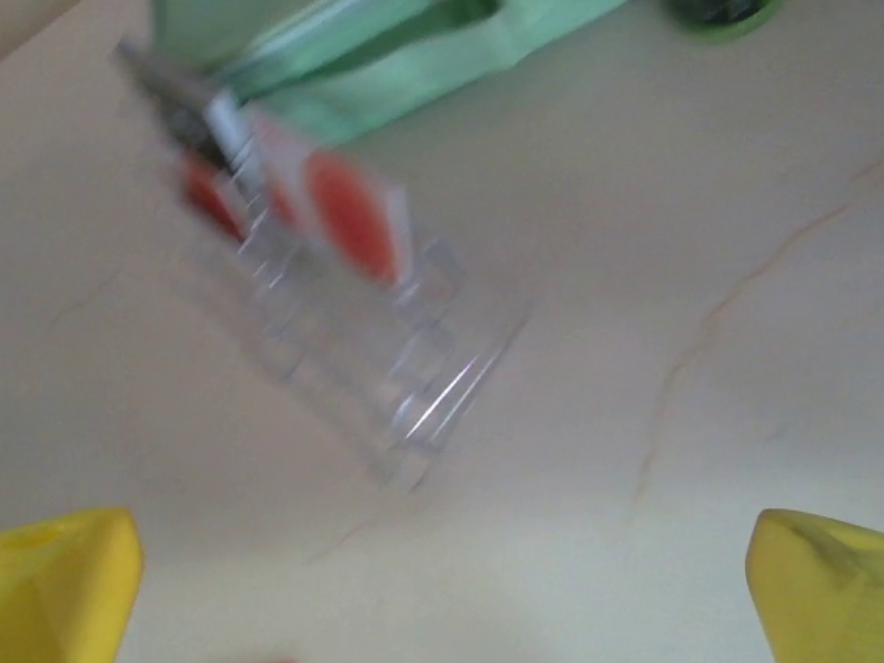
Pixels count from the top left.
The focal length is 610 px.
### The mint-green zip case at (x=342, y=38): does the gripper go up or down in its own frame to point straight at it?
up

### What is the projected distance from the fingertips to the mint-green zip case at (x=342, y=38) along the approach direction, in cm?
approx. 22.6 cm

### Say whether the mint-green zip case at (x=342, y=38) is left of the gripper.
yes

